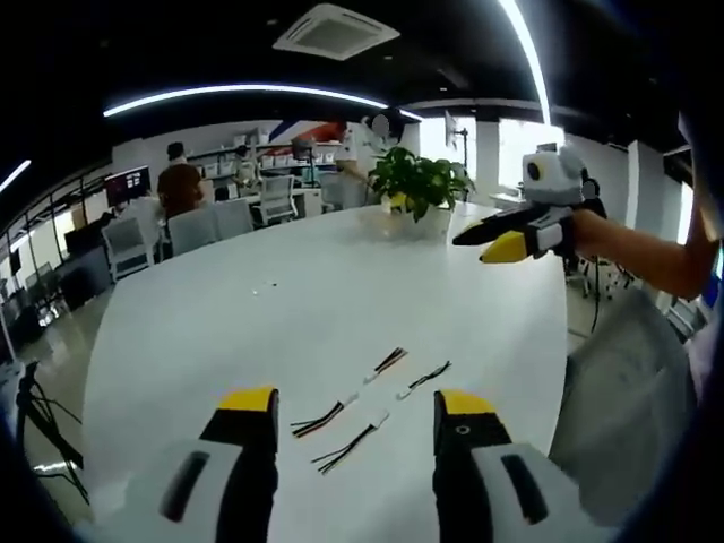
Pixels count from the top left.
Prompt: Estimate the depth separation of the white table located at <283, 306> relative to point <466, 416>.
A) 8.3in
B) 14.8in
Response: B)

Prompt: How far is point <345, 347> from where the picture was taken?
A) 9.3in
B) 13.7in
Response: B)

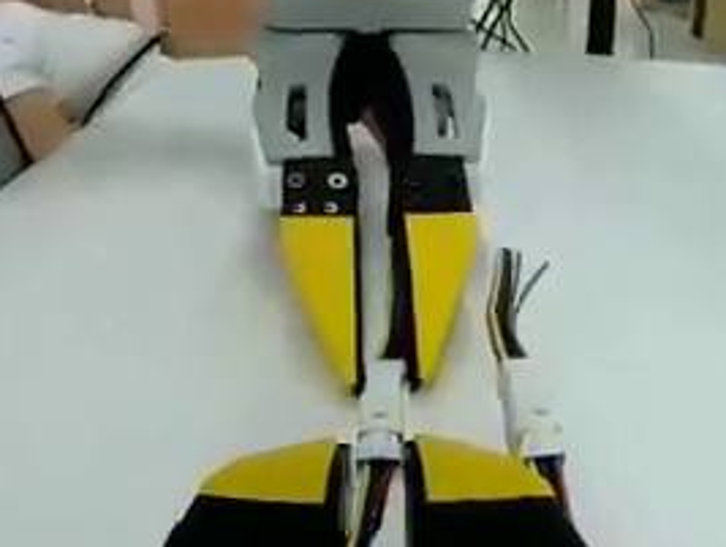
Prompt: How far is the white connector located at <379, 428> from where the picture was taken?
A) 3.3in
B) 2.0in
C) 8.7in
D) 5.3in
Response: D)

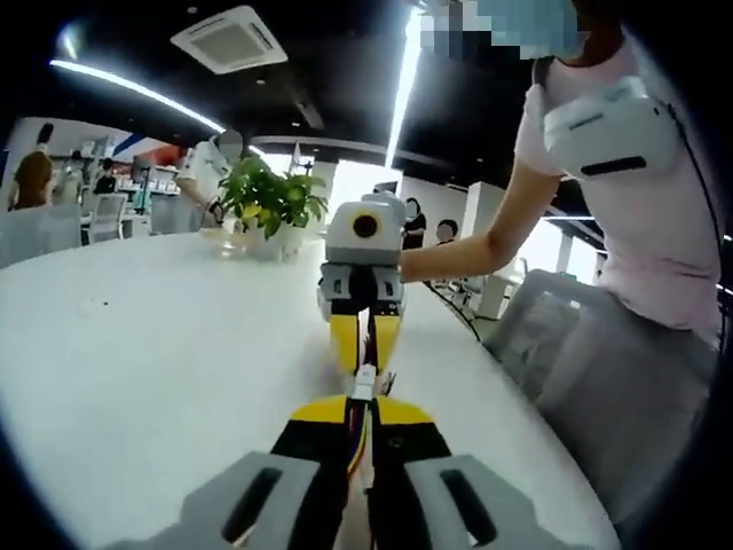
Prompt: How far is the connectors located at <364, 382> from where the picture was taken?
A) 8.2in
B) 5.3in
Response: B)

